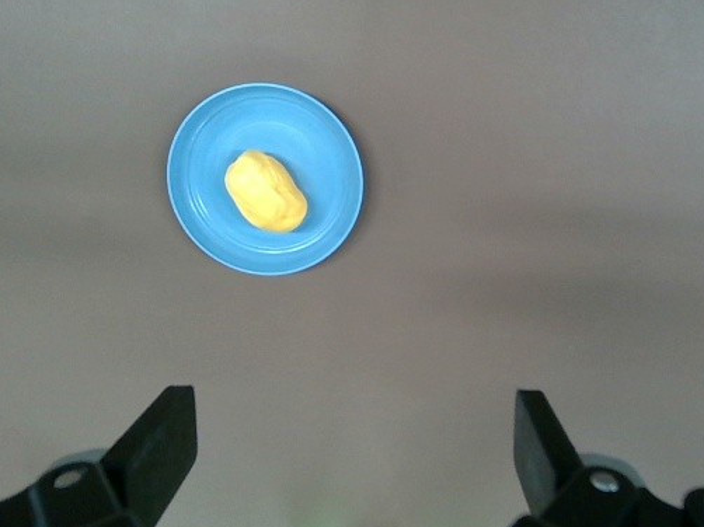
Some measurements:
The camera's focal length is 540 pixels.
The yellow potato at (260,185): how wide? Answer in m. roughly 0.06m
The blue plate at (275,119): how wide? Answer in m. roughly 0.20m
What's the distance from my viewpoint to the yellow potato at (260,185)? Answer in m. roughly 0.52m
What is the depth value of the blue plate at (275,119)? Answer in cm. roughly 55cm
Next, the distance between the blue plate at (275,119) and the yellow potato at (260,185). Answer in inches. roughly 3in
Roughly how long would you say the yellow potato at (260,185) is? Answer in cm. roughly 9cm
